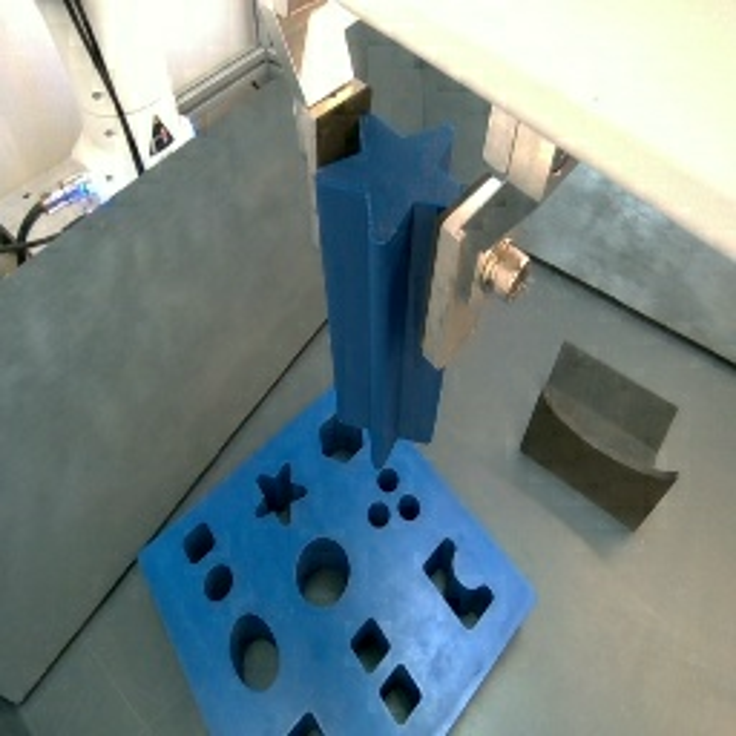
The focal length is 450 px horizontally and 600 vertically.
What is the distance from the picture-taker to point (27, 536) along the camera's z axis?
0.360 m

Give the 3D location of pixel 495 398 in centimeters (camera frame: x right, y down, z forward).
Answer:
(15.3, 2.3, 50.5)

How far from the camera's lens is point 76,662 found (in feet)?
1.220

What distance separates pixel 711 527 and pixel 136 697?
529mm

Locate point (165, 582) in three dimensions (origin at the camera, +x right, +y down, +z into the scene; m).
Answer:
(-0.154, 0.126, 0.355)

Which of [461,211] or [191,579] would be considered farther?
[191,579]

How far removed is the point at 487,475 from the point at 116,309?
37.6 centimetres

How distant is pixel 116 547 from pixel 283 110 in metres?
0.393

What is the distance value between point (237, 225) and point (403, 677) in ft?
1.204

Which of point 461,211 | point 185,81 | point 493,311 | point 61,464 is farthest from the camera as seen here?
point 185,81

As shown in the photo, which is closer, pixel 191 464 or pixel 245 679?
pixel 245 679

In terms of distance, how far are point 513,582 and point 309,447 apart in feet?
0.634

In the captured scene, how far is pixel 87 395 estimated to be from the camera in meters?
0.392

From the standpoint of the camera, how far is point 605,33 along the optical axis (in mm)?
71

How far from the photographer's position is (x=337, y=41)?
12.7 cm

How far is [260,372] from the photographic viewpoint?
496 mm

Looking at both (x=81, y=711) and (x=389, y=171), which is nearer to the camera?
(x=389, y=171)

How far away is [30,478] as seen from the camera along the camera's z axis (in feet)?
1.192

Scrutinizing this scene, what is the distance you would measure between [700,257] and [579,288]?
0.132 metres

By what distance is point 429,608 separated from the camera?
1.130 feet

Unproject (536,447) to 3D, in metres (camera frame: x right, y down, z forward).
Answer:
(0.179, 0.057, 0.453)

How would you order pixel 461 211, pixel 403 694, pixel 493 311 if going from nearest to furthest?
pixel 461 211 → pixel 403 694 → pixel 493 311

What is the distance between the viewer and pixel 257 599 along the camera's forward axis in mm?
348
